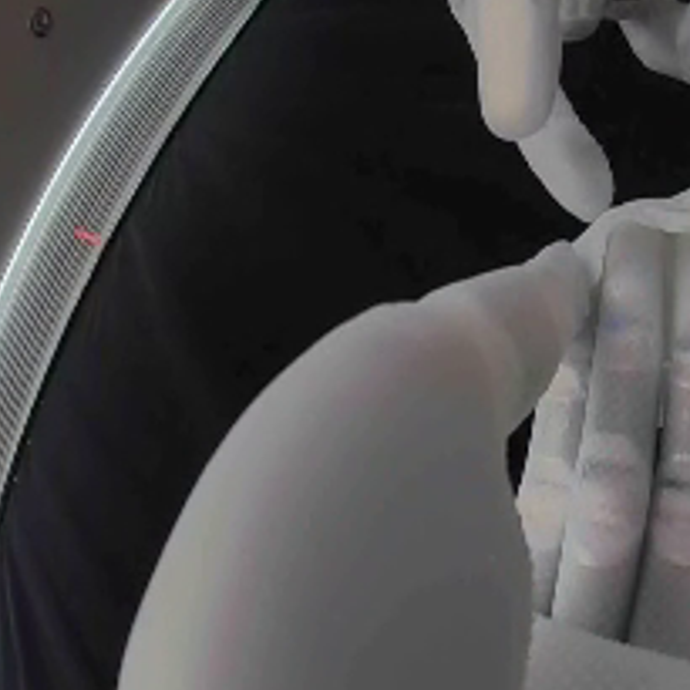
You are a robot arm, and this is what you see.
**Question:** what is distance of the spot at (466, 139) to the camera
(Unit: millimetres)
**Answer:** The estimated depth of the spot at (466, 139) from the camera is 714mm.

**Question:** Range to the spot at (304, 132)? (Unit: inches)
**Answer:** The spot at (304, 132) appears at a camera distance of 36.3in.

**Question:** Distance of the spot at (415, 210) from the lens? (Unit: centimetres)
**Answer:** The range from the camera to the spot at (415, 210) is 71.6cm.

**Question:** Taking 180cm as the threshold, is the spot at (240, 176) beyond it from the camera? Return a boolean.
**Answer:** false

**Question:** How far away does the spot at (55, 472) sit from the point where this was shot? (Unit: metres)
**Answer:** The camera is separated from the spot at (55, 472) by 1.038m.

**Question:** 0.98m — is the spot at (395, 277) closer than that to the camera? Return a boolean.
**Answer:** true

